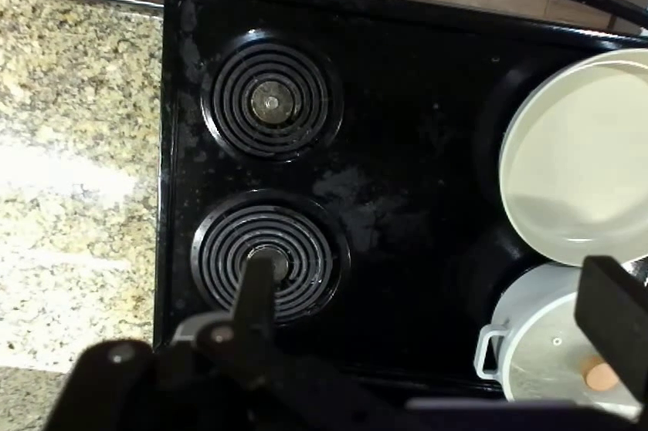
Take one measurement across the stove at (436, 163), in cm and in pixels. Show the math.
True size ~ 56.1 cm
Endpoints: (402, 384), (461, 8)
Size in the image = sqrt((461 - 402)**2 + (384 - 8)**2) = 381 px
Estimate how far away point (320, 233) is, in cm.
81.3
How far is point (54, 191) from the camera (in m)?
0.832
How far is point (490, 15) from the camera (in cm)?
71.0
